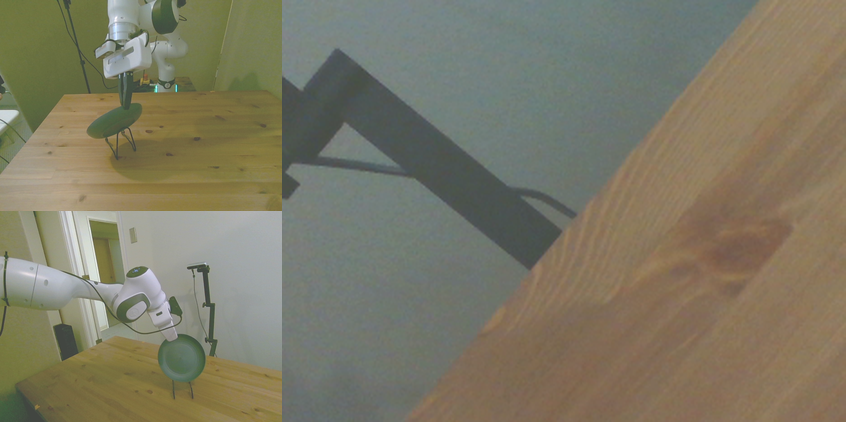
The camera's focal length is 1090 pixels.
The depth of point x=691, y=29 is 0.911m.
The offset in depth of point x=597, y=134 relative to point x=628, y=368 is 0.477m.
As far as I can tell, the table boards at x=723, y=379 are 0.403m from the camera.
Comparing point x=593, y=394 and point x=431, y=175, the smaller distance from the camera belongs to point x=593, y=394.
The z-distance from the camera to point x=667, y=370 is 0.416m.
A string stretched from the table boards at x=723, y=379 to point x=691, y=29 would measure 0.553m.
